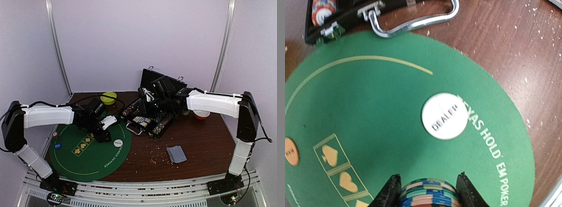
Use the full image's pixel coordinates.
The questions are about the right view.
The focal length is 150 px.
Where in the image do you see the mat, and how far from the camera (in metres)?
(371, 99), 0.157 metres

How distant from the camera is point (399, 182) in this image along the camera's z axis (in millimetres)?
87

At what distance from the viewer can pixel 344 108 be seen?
0.524ft

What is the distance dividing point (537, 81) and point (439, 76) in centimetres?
12.8

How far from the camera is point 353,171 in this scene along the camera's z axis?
161 millimetres

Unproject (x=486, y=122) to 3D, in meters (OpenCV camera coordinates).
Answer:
(0.064, 0.017, 0.151)

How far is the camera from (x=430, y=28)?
15.4cm

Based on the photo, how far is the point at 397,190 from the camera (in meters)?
0.080

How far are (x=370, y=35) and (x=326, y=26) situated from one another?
59 mm

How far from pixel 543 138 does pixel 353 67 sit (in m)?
0.260

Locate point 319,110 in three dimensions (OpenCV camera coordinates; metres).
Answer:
(-0.150, 0.003, 0.162)

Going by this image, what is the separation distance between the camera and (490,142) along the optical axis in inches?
5.94

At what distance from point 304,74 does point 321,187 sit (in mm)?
181

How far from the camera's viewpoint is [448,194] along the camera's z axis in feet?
0.232

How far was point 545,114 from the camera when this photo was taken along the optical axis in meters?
0.148
